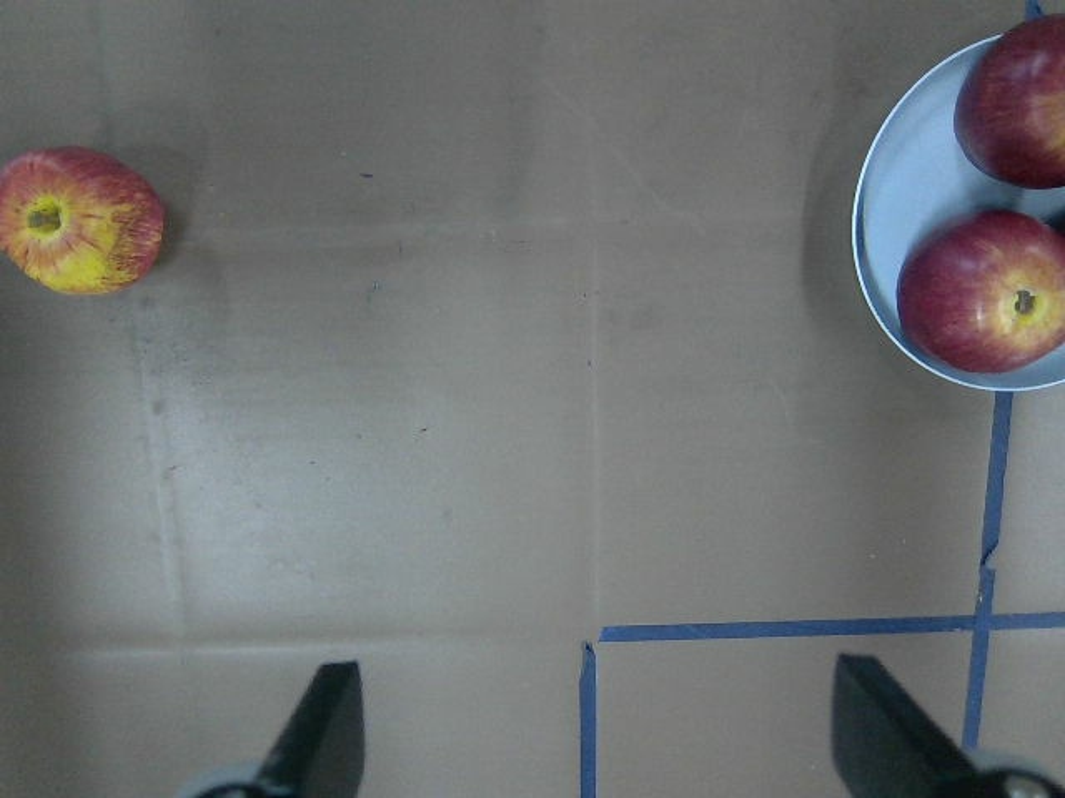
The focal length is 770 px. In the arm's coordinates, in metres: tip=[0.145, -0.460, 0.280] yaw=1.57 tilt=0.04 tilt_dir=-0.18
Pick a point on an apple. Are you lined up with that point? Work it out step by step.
Apple: pixel (79, 215)
Going straight down, the gripper lands at: (562, 437)
Offset right in the image ≈ -0.222 m
Offset up in the image ≈ 0.122 m
Image right, in the arm's axes = (cos(yaw), sin(yaw)) = (cos(1.57), sin(1.57)) = (0.001, 1.000)
Image up, in the arm's axes = (-sin(yaw), cos(yaw)) = (-1.000, 0.001)
Move = offset right · image right + offset up · image up = -0.222 · (0.001, 1.000) + 0.122 · (-1.000, 0.001) = (-0.122, -0.222) m
New position = tip + move = (0.145, -0.460) + (-0.122, -0.222) = (0.023, -0.682) m
Distance to move = √((-0.122)² + (-0.222)²) = 0.253 m
Lined up (within 0.02 m)? 0.253 ≥ 0.02, so no
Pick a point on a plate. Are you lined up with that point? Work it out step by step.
Plate: pixel (919, 182)
Going straight down, the gripper lands at: (562, 437)
Offset right in the image ≈ 0.189 m
Offset up in the image ≈ 0.137 m
Image right, in the arm's axes = (cos(yaw), sin(yaw)) = (cos(1.57), sin(1.57)) = (0.001, 1.000)
Image up, in the arm's axes = (-sin(yaw), cos(yaw)) = (-1.000, 0.001)
Move = offset right · image right + offset up · image up = 0.189 · (0.001, 1.000) + 0.137 · (-1.000, 0.001) = (-0.137, 0.189) m
New position = tip + move = (0.145, -0.460) + (-0.137, 0.189) = (0.008, -0.271) m
Distance to move = √((-0.137)² + 0.189²) = 0.233 m
Lined up (within 0.02 m)? 0.233 ≥ 0.02, so no
